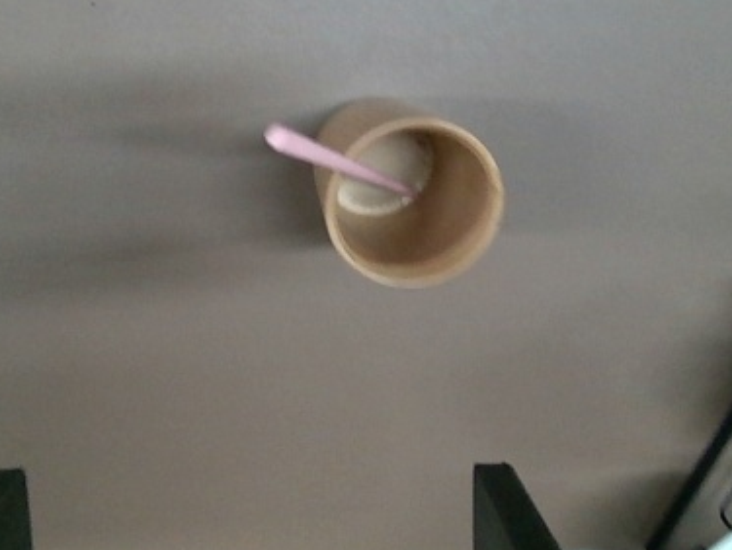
Operator: What's the z-distance of the holder located at x=416, y=197 from the camera (inches)? No need to be exact.
Robot: 17 inches
Operator: How far is point x=237, y=170 from where the picture was taken (inches)? No need to be exact.
Robot: 18 inches
Operator: Compared with the chopstick located at x=336, y=162, is point x=475, y=43 closer to the camera?
Robot: no
Operator: Please report the distance between the lens and point x=8, y=34. [inches] No need to be exact.
Robot: 16 inches
Operator: Give me the range from the camera to point x=391, y=123. [inches] No need to be exact.
Robot: 13 inches
